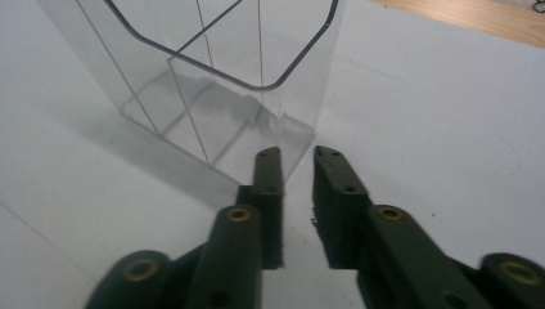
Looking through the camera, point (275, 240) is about 7.9 centimeters away.
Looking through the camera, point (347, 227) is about 7.8 centimeters away.
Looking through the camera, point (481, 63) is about 22.0 centimeters away.
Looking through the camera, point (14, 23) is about 25.1 centimeters away.
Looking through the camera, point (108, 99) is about 20.1 centimeters away.
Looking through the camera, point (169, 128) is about 18.5 centimeters away.
